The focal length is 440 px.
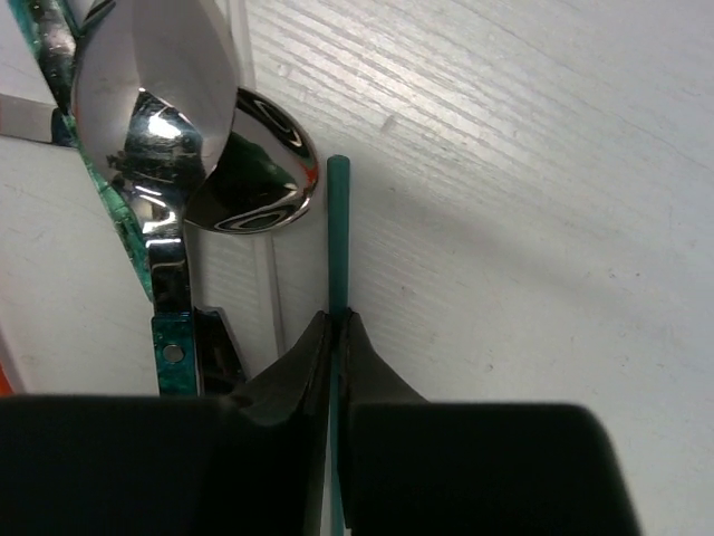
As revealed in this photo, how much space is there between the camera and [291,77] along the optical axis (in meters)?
0.13

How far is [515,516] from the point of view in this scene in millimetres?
29

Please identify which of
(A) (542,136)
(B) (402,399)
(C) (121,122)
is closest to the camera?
(B) (402,399)

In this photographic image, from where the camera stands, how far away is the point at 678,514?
0.582 feet

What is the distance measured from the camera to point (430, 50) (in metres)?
0.13

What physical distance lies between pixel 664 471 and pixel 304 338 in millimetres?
159

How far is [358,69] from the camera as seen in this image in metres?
0.13

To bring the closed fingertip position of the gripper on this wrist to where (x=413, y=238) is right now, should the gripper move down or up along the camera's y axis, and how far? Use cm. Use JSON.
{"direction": "up", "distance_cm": 2.9}

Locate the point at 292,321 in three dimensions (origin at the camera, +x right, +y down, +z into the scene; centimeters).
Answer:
(-2.2, 1.6, 15.1)

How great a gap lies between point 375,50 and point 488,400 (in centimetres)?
12.5

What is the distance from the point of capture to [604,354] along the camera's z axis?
0.16 metres

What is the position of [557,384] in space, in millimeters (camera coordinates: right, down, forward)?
(74, 40, 160)

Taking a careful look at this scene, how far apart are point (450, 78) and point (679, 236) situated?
0.310 ft

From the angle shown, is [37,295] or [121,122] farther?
[37,295]

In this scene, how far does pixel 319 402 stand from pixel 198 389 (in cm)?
7.8

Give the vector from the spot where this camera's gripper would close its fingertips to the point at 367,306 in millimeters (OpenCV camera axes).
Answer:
(10, -6, 1)

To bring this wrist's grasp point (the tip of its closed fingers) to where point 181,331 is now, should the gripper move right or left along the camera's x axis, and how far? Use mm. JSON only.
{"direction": "left", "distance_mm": 47}

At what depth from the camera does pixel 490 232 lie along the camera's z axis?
0.14 m

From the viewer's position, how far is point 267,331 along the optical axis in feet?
0.50

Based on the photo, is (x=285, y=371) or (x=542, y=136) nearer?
(x=285, y=371)

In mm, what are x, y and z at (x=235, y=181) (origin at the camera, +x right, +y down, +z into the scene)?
(-33, -25, 118)

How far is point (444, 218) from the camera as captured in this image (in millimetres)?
143

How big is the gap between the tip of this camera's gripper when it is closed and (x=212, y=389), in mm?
50

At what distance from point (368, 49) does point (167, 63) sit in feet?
0.18

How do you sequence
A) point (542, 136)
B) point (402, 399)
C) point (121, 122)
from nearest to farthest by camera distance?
1. point (402, 399)
2. point (121, 122)
3. point (542, 136)

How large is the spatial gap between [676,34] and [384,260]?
0.11 m

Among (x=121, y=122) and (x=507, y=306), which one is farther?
(x=507, y=306)
